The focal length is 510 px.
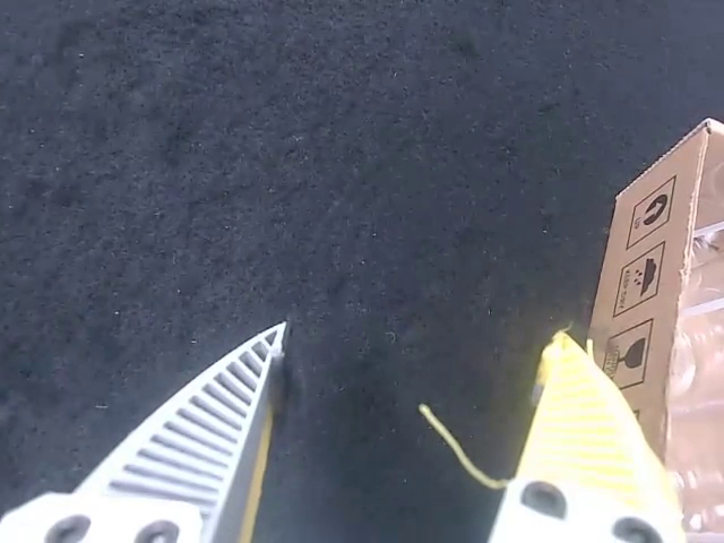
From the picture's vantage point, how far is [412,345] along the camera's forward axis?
178 mm

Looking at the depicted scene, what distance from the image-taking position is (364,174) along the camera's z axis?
0.202m

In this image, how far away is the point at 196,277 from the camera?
173 mm

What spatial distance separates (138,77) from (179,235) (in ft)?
0.232

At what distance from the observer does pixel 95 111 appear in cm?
19.1

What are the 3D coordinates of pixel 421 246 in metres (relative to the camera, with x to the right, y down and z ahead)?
(0.027, -0.007, 0.194)

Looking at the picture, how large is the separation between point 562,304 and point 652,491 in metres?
0.121

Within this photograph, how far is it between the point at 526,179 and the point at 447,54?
0.230 ft

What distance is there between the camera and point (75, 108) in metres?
0.190

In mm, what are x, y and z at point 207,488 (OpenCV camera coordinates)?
(-23, 36, 83)

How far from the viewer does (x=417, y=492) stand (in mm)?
159

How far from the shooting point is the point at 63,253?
168mm

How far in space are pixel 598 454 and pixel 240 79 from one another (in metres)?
0.183

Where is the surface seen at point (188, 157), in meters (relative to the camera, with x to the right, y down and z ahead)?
(-0.059, -0.040, 0.191)

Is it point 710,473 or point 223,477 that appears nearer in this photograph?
point 223,477

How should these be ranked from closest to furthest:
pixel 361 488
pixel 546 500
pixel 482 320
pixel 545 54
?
pixel 546 500, pixel 361 488, pixel 482 320, pixel 545 54

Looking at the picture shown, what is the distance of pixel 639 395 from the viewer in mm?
142

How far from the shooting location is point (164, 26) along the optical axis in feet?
0.701

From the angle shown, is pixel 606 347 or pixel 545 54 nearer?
pixel 606 347

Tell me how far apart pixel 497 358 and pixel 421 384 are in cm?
3.0

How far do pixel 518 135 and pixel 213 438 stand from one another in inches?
7.30

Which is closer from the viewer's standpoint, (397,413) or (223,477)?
(223,477)

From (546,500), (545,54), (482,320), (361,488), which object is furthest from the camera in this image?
(545,54)
